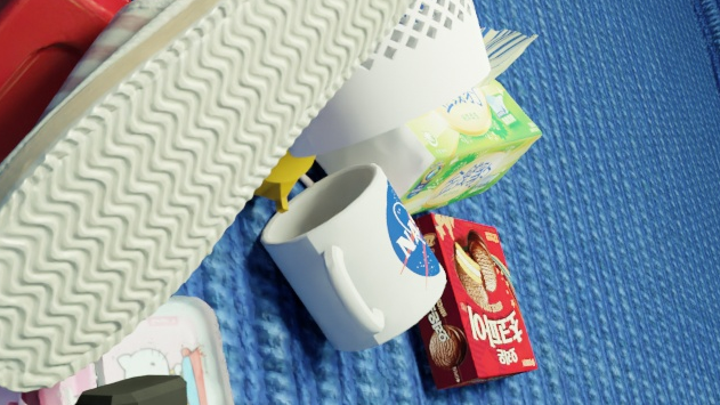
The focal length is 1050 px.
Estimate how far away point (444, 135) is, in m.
0.732
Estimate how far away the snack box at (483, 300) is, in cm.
87.8
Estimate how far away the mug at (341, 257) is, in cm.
68.1
